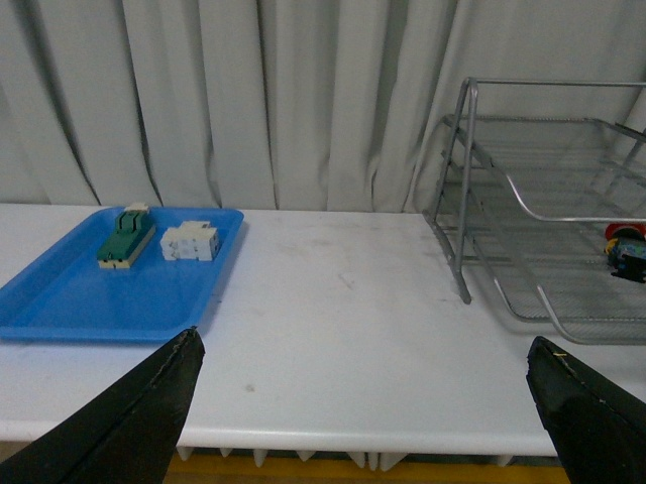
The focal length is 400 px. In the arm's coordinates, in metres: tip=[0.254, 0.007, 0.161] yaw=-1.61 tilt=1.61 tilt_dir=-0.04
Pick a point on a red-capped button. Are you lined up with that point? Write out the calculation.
Red-capped button: at (626, 250)
Going straight down, the gripper lands: below the image
Offset right in the image: about 0.318 m
Offset up in the image: about 0.291 m
Image right, in the arm's axes = (cos(yaw), sin(yaw)) = (cos(-1.61), sin(-1.61)) = (-0.039, -0.999)
Image up, in the arm's axes = (-sin(yaw), cos(yaw)) = (0.999, -0.039)
Move = offset right * image right + offset up * image up = 0.318 * (-0.039, -0.999) + 0.291 * (0.999, -0.039) = (0.278, -0.329) m
Target = tip + move = (0.254, 0.007) + (0.278, -0.329) = (0.532, -0.322) m
Length of the move = sqrt(0.278^2 + (-0.329)^2) = 0.431 m
Lined up (within 0.02 m)? 0.431 >= 0.02, so no
